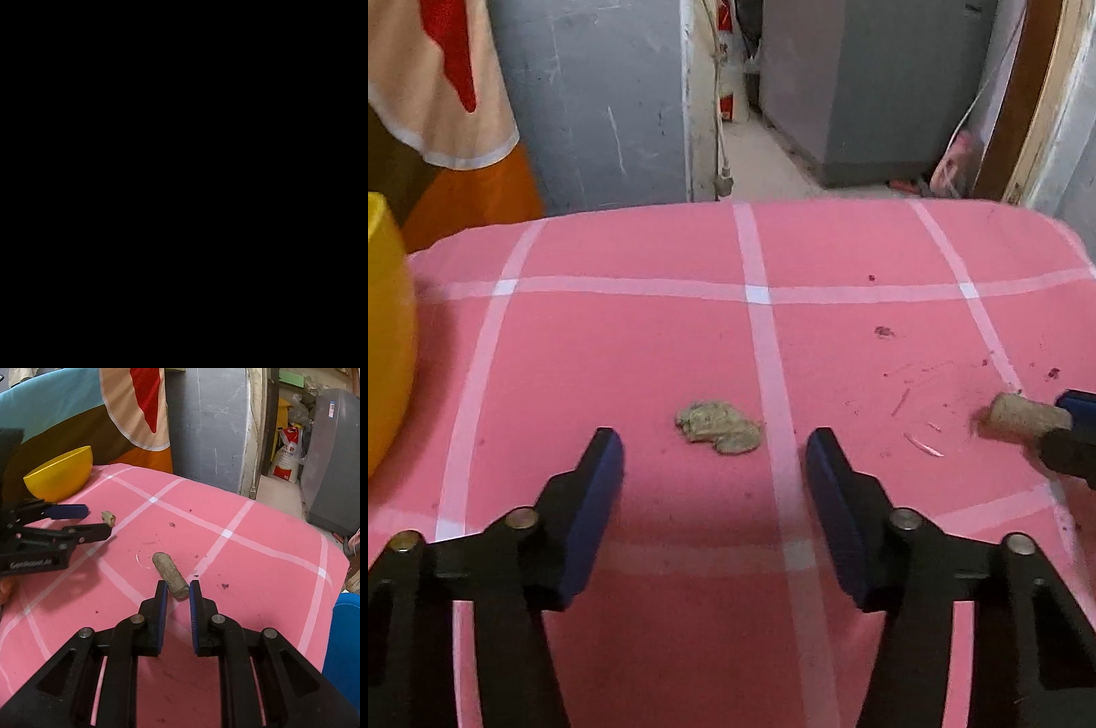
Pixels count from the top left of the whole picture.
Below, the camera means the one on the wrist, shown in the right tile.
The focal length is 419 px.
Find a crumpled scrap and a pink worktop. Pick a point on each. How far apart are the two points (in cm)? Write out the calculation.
Crumpled scrap: at (718, 425), depth ~ 12.5 cm
Pink worktop: at (640, 342), depth ~ 14.8 cm
Gap across the image ~ 3.7 cm
Depth gap = 14.8 - 12.5 = 2.3 cm
Total distance = sqrt(gap across the image**2 + depth gap**2) = sqrt(3.7**2 + 2.3**2) = 4.4 cm
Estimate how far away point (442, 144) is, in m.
0.251
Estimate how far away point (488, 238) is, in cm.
18.5
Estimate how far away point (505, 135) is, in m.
0.315
